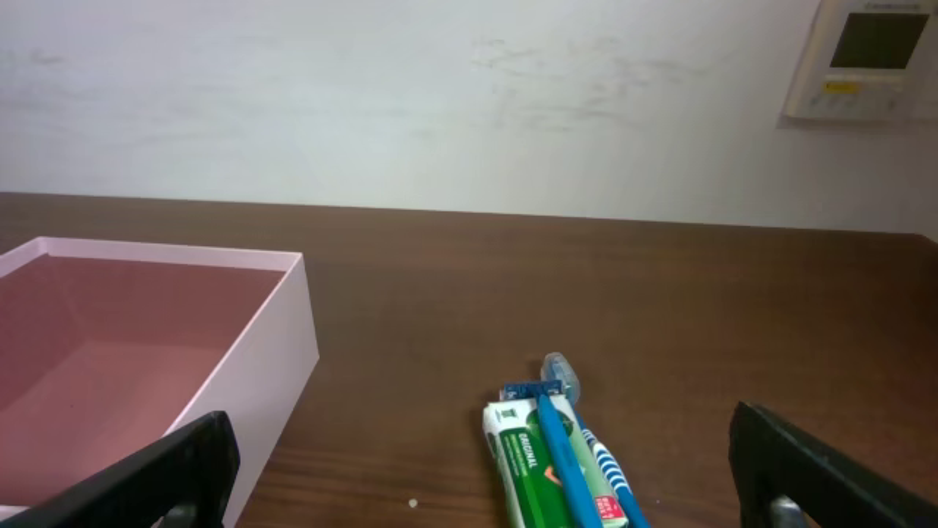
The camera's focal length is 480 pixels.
Compared with the jaws, is the green packet near (535, 499) on the left or the right? -> Right.
would 200 millimetres of forward travel leave the gripper short of the green packet near (535, 499)
Reply YES or NO. -> NO.
Q: Based on the wrist camera image, which vertical direction must the end effector shift to point directly at the green packet near (535, 499)? -> Down.
